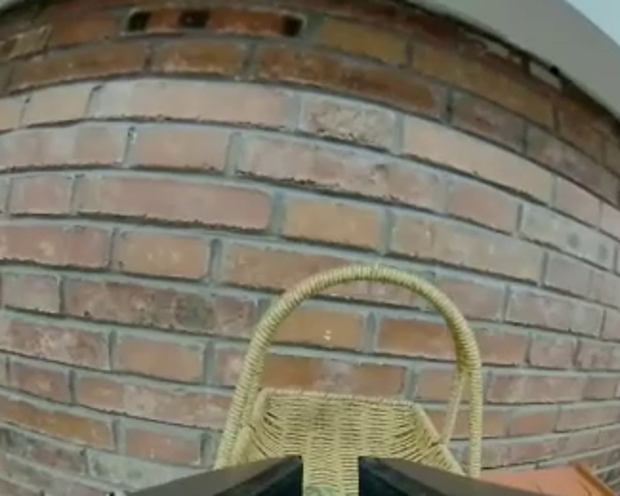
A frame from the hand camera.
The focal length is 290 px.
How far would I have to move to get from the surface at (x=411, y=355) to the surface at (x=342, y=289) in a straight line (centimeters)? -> About 11.9 cm
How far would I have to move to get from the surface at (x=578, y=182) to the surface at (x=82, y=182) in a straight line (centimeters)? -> About 67.4 cm
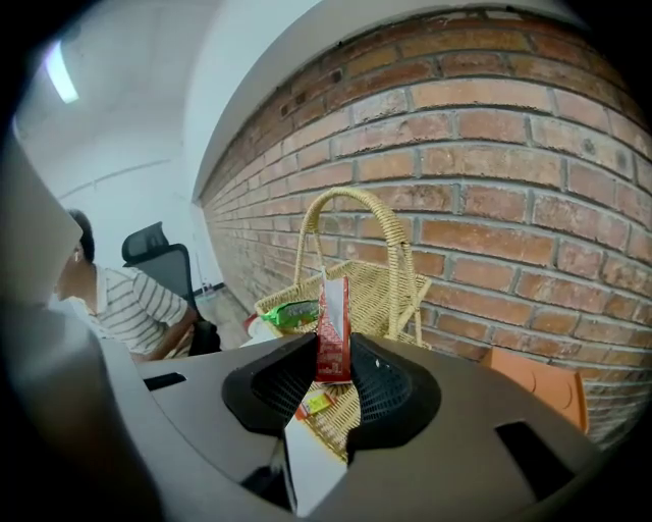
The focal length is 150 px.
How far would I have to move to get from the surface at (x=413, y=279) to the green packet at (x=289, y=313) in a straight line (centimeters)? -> About 12.6 cm
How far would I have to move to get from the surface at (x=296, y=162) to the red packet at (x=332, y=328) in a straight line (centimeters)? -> About 43.0 cm
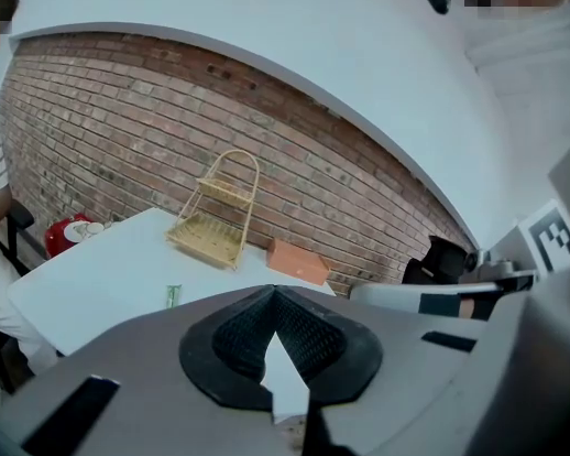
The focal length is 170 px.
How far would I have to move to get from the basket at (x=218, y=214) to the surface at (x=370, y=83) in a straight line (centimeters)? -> About 82.7 cm
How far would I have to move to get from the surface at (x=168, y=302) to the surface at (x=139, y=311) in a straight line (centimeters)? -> About 6.0 cm
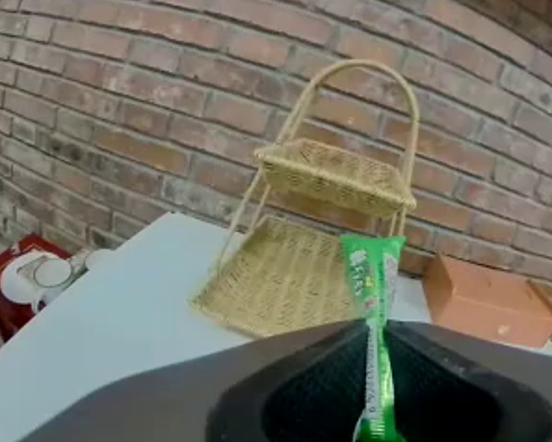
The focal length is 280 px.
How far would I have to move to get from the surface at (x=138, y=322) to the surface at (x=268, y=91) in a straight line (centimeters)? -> About 38.7 cm
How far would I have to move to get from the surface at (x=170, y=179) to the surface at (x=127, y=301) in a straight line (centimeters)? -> About 27.2 cm
